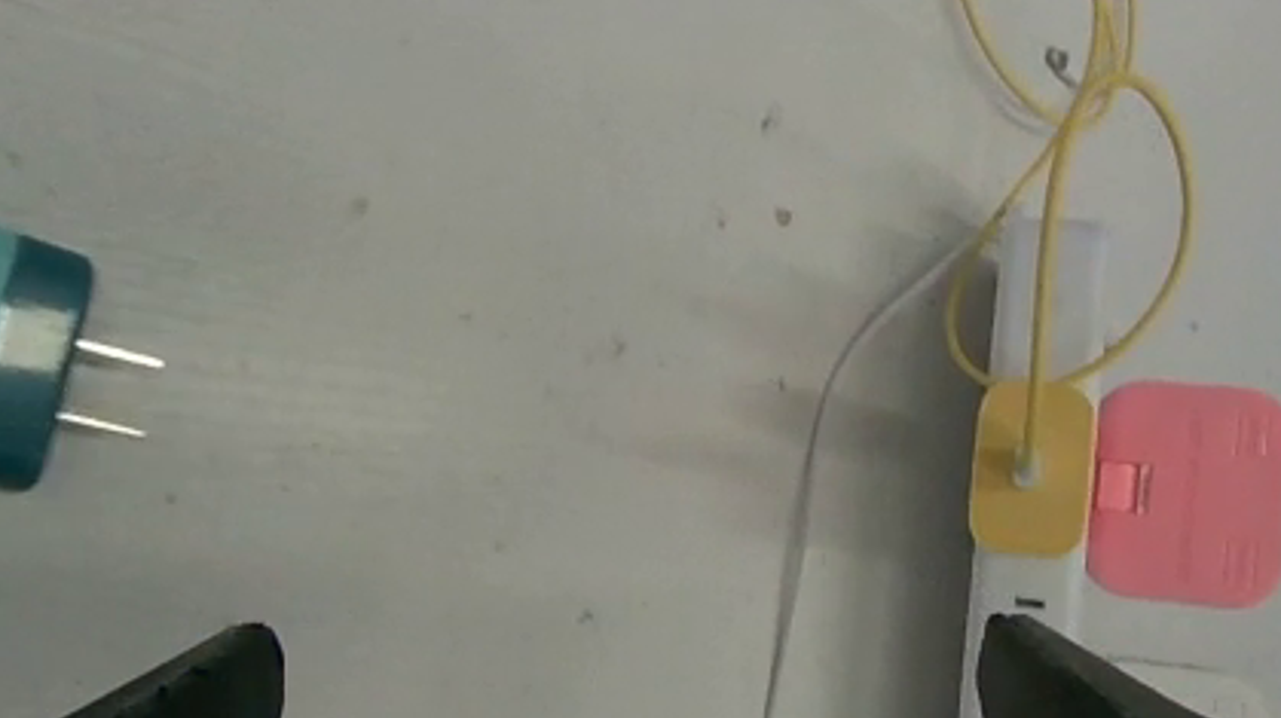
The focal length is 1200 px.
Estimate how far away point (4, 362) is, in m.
0.186
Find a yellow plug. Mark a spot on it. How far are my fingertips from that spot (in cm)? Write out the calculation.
Where the fingertips would meet: pixel (632, 638), depth ≈ 14.8 cm
Yellow plug: pixel (1022, 514), depth ≈ 31.4 cm
Forward = object depth − fingertip depth = 31.4 − 14.8 = 16.6 cm
Right of the fingertips ≈ 9.3 cm
Down from the fingertips ≈ -0.5 cm
Straight-line distance = √(forward² + right² + down²) = √(16.6² + 9.3² + (-0.5)²) = 19.0 cm
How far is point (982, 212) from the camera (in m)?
0.398
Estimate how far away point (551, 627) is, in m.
0.290
